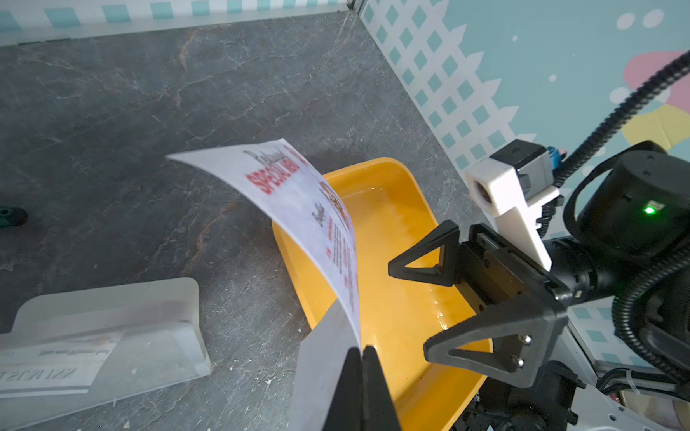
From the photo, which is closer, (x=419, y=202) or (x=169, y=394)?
(x=169, y=394)

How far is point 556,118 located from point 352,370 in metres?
0.573

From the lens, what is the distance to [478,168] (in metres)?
0.180

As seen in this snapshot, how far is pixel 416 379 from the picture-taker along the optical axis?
0.403 meters

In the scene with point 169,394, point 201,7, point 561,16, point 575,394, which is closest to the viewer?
point 169,394

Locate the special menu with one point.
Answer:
[305,198]

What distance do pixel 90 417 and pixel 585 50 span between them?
764 mm

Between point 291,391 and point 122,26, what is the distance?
1.818 ft

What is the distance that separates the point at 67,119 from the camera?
1.092 ft

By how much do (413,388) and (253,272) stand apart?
0.291m

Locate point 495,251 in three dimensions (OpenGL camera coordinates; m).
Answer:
(0.120, -0.026, -0.200)

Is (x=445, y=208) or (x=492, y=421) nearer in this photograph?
(x=492, y=421)

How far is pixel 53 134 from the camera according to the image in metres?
0.323

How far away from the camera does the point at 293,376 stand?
0.343 meters

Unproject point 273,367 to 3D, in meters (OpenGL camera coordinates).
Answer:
(-0.090, -0.181, -0.339)

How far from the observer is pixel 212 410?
304mm

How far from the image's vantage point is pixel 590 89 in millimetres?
401

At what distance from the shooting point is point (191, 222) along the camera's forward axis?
352 millimetres
